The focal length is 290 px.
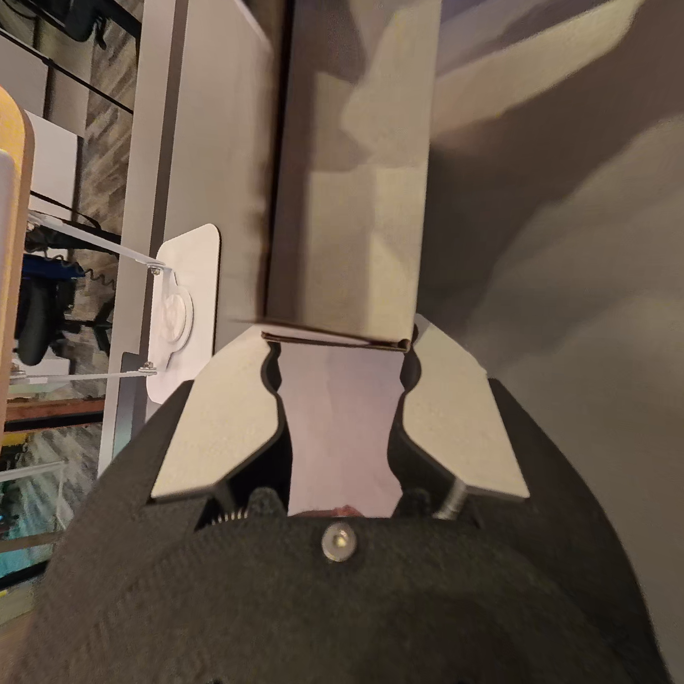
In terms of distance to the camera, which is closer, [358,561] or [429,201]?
[358,561]

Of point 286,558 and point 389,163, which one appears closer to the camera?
point 286,558

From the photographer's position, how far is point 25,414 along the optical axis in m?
1.90

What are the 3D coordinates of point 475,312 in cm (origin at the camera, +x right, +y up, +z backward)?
(7.8, 1.7, -16.8)

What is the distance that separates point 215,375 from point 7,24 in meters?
6.68

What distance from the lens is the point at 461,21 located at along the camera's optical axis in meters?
0.18

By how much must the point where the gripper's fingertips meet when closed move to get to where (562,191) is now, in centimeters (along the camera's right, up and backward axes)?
(11.3, 6.7, -0.4)

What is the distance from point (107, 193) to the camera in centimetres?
287.4

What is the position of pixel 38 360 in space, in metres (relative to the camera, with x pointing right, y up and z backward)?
(-2.003, -0.123, -1.895)

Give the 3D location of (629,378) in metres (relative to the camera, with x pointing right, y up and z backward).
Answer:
(0.128, -0.016, -0.128)

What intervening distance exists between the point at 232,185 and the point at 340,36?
10.83 inches

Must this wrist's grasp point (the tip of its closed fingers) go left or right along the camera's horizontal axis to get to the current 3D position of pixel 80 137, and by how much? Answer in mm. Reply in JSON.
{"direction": "left", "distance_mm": 3197}

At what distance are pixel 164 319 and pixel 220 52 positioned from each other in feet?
1.12

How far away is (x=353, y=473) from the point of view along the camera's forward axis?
209 mm

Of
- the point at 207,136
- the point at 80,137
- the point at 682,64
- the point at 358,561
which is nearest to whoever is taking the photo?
the point at 358,561

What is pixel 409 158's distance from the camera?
8.9cm

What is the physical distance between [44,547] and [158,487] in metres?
5.09

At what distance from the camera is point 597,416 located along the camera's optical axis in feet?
0.44

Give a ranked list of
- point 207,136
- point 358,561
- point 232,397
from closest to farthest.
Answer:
point 358,561
point 232,397
point 207,136

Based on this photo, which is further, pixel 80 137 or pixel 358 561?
pixel 80 137

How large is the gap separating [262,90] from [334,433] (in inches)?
13.91

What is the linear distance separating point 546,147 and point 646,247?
0.233ft

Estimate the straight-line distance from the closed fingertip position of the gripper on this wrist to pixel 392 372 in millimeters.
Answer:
70

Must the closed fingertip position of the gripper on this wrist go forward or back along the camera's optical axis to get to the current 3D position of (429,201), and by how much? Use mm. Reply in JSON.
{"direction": "forward", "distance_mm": 45}

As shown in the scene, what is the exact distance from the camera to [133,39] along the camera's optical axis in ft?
8.81

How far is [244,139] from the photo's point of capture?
0.32 meters

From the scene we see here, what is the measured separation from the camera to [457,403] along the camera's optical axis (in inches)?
3.17
